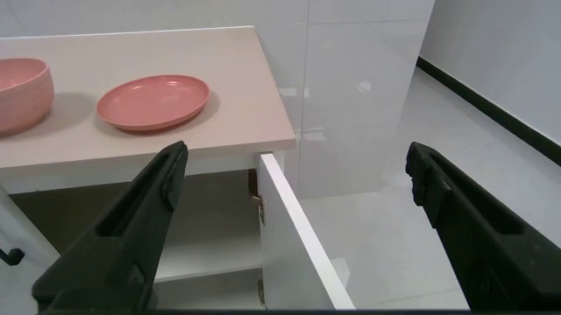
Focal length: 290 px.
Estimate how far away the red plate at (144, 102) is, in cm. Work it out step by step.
Physical span ≈ 15.9 cm
Edge pixels: (98, 102), (205, 102)
Span in the image = 205 − 98 = 107 px
Distance from the camera = focal length × physical span ÷ span in the image = 290 × 15.9 ÷ 107 = 43.1 cm
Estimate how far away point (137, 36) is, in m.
0.72
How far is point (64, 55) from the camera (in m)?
0.63
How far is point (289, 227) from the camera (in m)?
0.32
